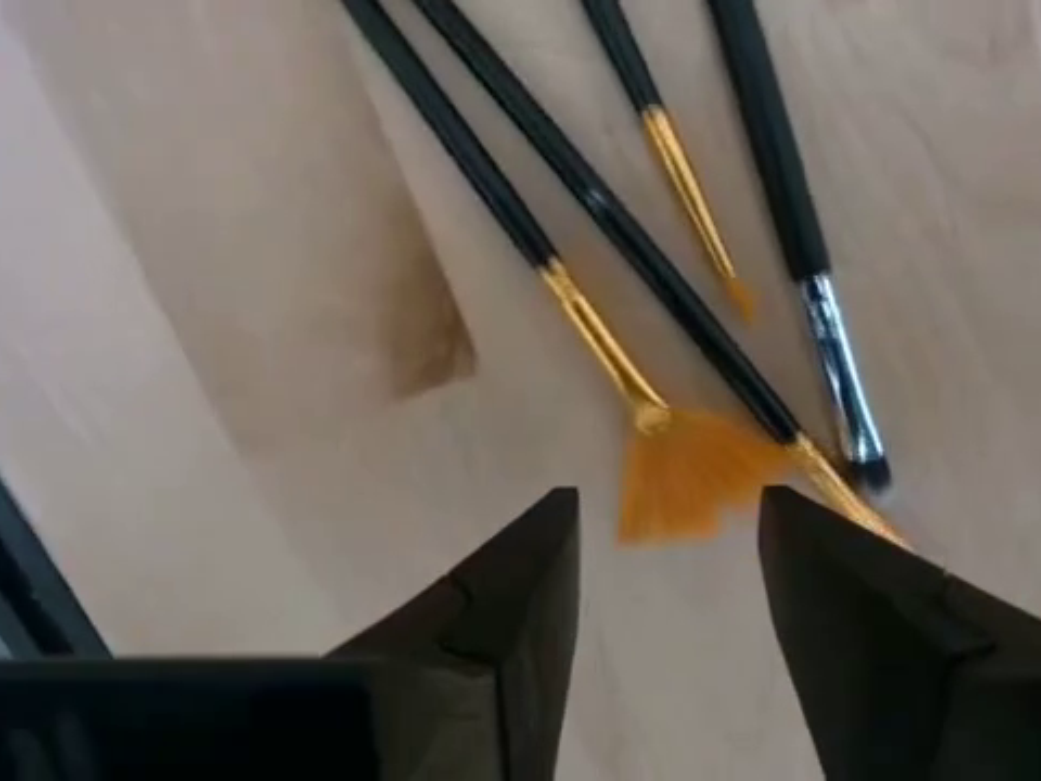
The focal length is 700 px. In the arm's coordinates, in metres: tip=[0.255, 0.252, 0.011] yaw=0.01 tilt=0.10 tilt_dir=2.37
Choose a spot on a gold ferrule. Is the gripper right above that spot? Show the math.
Gold ferrule: pixel (662, 131)
Going straight down, the gripper lands at: (665, 481)
Gap right in the image ≈ -0.002 m
Gap up in the image ≈ 0.057 m
Image right, in the arm's axes = (cos(yaw), sin(yaw)) = (cos(0.01), sin(0.01)) = (1.000, 0.010)
Image up, in the arm's axes = (-sin(yaw), cos(yaw)) = (-0.010, 1.000)
Move = gap right × image right + gap up × image up = -0.002 × (1.000, 0.010) + 0.057 × (-0.010, 1.000) = (-0.003, 0.057) m
Target = tip + move = (0.255, 0.252) + (-0.003, 0.057) = (0.252, 0.309) m
Distance to move = √((-0.003)² + 0.057²) = 0.057 m
Lined up (within 0.02 m)? 0.057 ≥ 0.02, so no
